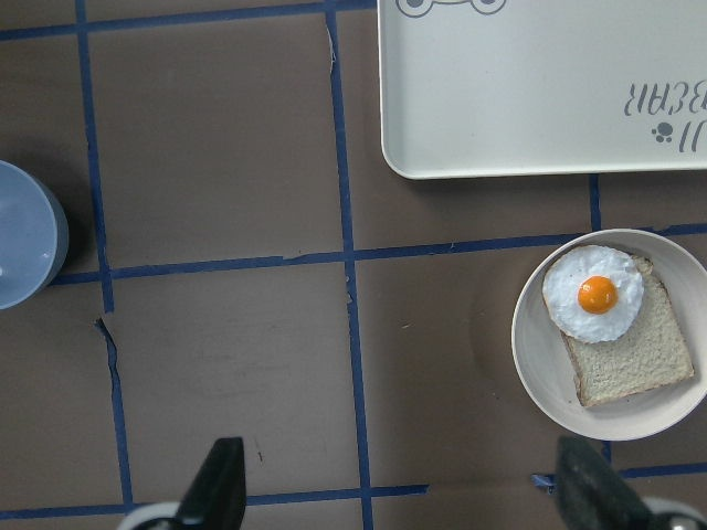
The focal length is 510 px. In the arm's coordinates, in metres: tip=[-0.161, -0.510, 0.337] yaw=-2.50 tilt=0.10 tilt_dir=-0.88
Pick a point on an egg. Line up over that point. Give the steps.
Egg: pixel (592, 286)
Where the gripper would land: (374, 322)
Error right in the image ≈ 0.197 m
Error up in the image ≈ 0.033 m
Image right, in the arm's axes = (cos(yaw), sin(yaw)) = (cos(-2.50), sin(-2.50)) = (-0.801, -0.598)
Image up, in the arm's axes = (-sin(yaw), cos(yaw)) = (0.598, -0.801)
Move = error right * image right + error up * image up = 0.197 * (-0.801, -0.598) + 0.033 * (0.598, -0.801) = (-0.138, -0.144) m
Target = tip + move = (-0.161, -0.510) + (-0.138, -0.144) = (-0.299, -0.654) m
Length of the move = sqrt((-0.138)^2 + (-0.144)^2) = 0.199 m
Lined up before the move (within 0.02 m)? 0.199 >= 0.02, so no
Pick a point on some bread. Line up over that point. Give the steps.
Bread: pixel (649, 358)
Where the gripper would land: (374, 322)
Error right in the image ≈ 0.256 m
Error up in the image ≈ -0.037 m
Image right, in the arm's axes = (cos(yaw), sin(yaw)) = (cos(-2.50), sin(-2.50)) = (-0.801, -0.598)
Image up, in the arm's axes = (-sin(yaw), cos(yaw)) = (0.598, -0.801)
Move = error right * image right + error up * image up = 0.256 * (-0.801, -0.598) + (-0.037) * (0.598, -0.801) = (-0.227, -0.123) m
Target = tip + move = (-0.161, -0.510) + (-0.227, -0.123) = (-0.388, -0.633) m
Length of the move = sqrt((-0.227)^2 + (-0.123)^2) = 0.258 m
Lined up before the move (within 0.02 m)? 0.258 >= 0.02, so no
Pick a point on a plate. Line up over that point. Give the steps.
Plate: pixel (642, 414)
Where the gripper would land: (374, 322)
Error right in the image ≈ 0.253 m
Error up in the image ≈ -0.092 m
Image right, in the arm's axes = (cos(yaw), sin(yaw)) = (cos(-2.50), sin(-2.50)) = (-0.801, -0.598)
Image up, in the arm's axes = (-sin(yaw), cos(yaw)) = (0.598, -0.801)
Move = error right * image right + error up * image up = 0.253 * (-0.801, -0.598) + (-0.092) * (0.598, -0.801) = (-0.258, -0.078) m
Target = tip + move = (-0.161, -0.510) + (-0.258, -0.078) = (-0.419, -0.588) m
Length of the move = sqrt((-0.258)^2 + (-0.078)^2) = 0.270 m
Lined up before the move (within 0.02 m)? 0.270 >= 0.02, so no
